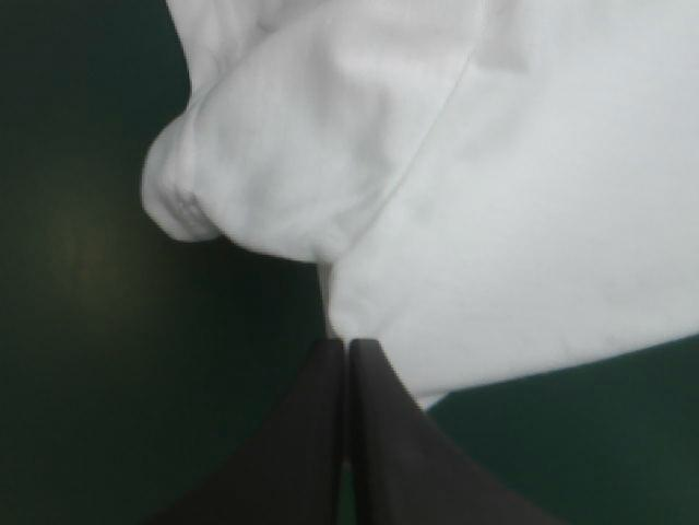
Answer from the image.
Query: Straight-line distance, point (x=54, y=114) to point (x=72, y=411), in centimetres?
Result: 11.3 cm
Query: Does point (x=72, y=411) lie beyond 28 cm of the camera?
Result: no
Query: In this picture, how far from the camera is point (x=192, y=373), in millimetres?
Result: 213 mm
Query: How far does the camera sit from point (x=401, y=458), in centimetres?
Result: 7.3 cm
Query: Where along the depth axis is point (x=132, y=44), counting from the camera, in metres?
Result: 0.184 m
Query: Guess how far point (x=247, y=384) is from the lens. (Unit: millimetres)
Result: 216 mm
